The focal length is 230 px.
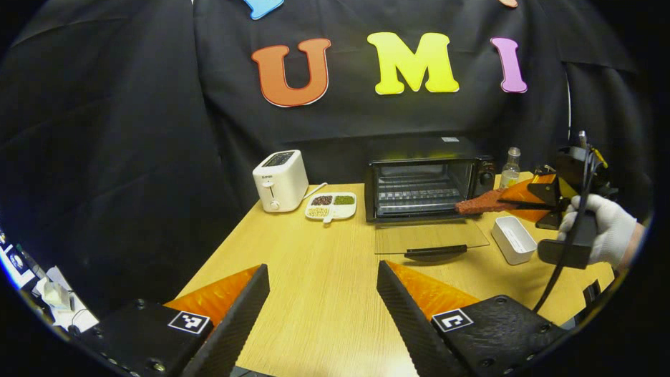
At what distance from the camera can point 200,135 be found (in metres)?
0.734

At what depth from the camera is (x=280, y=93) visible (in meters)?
0.756

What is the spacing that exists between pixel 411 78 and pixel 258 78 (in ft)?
1.896

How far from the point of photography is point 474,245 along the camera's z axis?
455 millimetres

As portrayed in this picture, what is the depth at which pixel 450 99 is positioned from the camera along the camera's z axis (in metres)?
0.730

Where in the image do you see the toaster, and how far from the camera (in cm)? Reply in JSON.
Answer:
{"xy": [280, 179], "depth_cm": 62.7}

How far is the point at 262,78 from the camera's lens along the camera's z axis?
72.1 cm

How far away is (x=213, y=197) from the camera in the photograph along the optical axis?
84.1 centimetres

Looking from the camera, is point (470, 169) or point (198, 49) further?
point (198, 49)

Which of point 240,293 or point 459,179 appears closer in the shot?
point 240,293

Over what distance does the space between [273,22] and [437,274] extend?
1.034 m

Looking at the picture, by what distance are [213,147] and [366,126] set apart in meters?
0.599

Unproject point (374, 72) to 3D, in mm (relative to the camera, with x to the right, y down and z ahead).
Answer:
(151, -478, 729)

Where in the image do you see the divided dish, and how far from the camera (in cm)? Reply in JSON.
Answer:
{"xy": [331, 205], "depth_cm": 68.1}

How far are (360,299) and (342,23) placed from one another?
96.7 cm

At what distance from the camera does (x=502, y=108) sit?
0.699 meters

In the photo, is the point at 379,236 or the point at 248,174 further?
the point at 248,174

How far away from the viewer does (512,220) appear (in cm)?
45.0

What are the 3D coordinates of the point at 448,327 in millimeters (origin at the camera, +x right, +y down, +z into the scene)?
(45, 63, 65)

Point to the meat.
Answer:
(477, 203)
